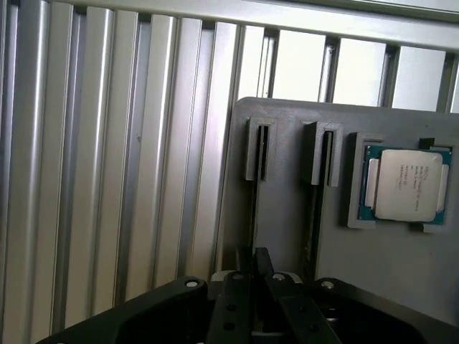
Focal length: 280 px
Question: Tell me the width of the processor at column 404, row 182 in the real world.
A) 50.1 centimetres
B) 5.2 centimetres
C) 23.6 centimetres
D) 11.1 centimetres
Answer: B) 5.2 centimetres

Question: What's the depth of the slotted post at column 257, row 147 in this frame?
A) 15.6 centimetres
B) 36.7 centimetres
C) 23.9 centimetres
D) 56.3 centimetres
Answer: A) 15.6 centimetres

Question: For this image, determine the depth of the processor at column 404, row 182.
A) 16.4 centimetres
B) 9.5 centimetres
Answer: A) 16.4 centimetres

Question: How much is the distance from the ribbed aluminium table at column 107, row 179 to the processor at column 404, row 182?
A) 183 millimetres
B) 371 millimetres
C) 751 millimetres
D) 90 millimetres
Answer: A) 183 millimetres

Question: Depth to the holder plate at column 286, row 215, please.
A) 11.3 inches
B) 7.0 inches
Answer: B) 7.0 inches

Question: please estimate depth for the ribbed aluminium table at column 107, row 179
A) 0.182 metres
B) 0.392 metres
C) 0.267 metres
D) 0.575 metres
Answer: A) 0.182 metres

